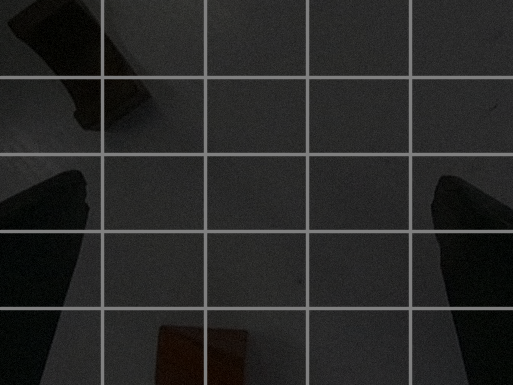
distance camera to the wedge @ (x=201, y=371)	26.0cm
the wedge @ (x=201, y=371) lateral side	left
